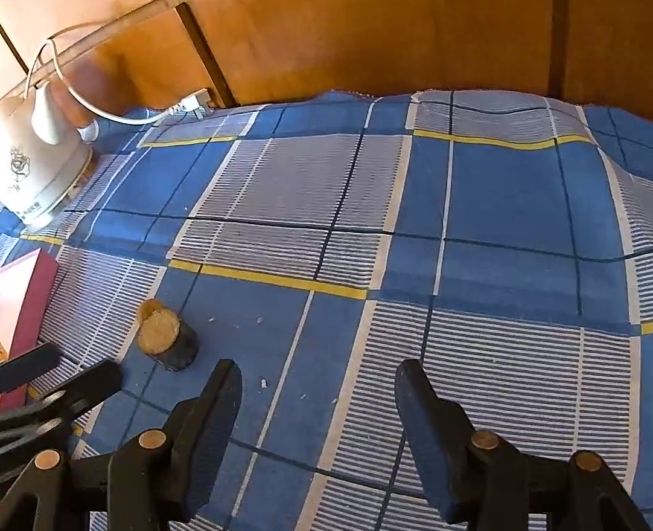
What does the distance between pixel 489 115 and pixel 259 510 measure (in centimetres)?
34.5

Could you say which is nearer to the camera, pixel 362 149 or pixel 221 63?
pixel 362 149

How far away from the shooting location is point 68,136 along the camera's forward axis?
0.37 m

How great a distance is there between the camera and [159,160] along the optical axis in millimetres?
376

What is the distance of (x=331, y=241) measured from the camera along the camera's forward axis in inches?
9.97

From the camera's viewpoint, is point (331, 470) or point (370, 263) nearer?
point (331, 470)

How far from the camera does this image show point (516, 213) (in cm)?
22.9

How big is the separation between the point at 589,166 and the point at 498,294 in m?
0.13

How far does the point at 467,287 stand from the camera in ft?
0.69

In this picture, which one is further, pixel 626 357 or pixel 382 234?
pixel 382 234

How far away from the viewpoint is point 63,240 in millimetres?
344

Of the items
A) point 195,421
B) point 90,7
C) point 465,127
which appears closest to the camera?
point 195,421

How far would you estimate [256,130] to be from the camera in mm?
357

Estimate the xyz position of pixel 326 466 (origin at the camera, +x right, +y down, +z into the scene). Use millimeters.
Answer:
(1, 104, 172)

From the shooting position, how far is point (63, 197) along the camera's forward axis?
386 mm

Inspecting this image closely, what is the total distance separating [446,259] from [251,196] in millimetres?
167

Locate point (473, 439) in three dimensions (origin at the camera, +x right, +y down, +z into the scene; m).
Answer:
(0.034, 0.040, 0.075)

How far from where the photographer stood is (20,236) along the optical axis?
1.314 ft

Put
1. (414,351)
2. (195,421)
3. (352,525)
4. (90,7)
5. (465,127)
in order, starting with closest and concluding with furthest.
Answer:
(195,421) → (352,525) → (414,351) → (465,127) → (90,7)

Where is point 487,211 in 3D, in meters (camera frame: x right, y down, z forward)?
(0.111, -0.037, 0.235)

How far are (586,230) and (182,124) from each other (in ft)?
1.44

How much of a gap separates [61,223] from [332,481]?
1.370 feet

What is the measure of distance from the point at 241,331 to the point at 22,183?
36.6 cm
